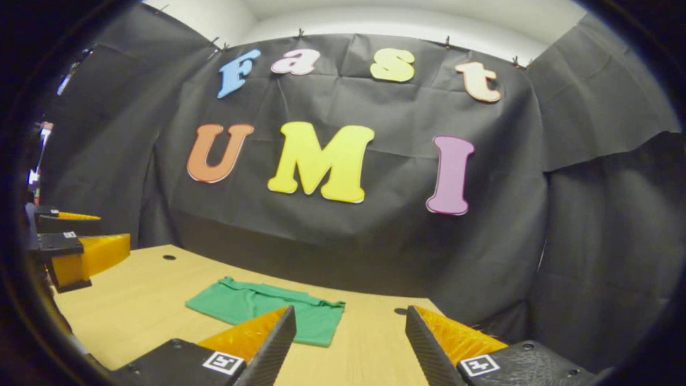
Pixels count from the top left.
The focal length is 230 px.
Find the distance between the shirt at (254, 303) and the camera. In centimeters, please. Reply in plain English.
Somewhere near 50.6cm.
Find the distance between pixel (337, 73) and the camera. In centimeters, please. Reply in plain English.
Somewhere near 90.5cm.
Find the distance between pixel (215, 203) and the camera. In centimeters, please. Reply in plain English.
Somewhere near 79.0cm.
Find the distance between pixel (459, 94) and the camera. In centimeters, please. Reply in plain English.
Somewhere near 80.0cm.
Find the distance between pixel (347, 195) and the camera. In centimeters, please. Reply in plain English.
Somewhere near 76.5cm.
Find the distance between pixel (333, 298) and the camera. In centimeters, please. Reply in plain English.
Somewhere near 65.7cm.
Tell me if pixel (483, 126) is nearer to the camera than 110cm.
yes
